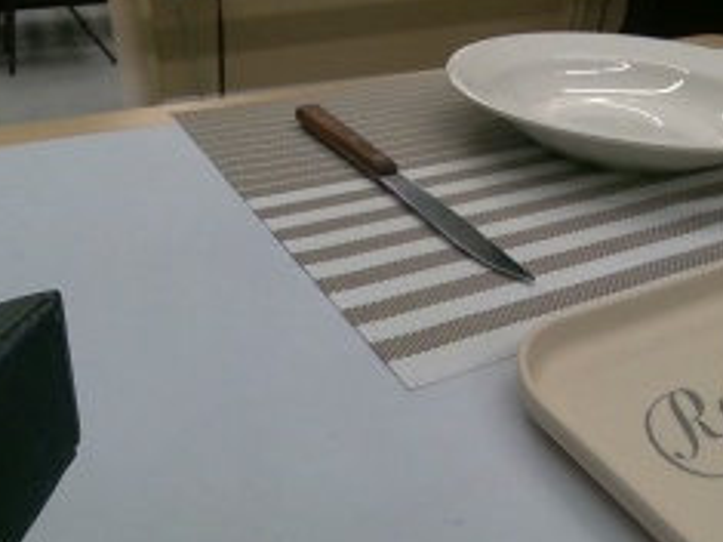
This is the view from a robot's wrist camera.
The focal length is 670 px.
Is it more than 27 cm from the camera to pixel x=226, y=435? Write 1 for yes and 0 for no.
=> 0
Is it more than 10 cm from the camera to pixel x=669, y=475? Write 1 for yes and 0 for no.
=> 1
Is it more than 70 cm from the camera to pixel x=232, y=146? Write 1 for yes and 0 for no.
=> 0
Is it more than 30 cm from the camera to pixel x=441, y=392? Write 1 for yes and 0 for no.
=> 0
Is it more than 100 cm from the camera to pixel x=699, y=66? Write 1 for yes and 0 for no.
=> 0
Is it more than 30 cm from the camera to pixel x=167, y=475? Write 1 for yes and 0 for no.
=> 0
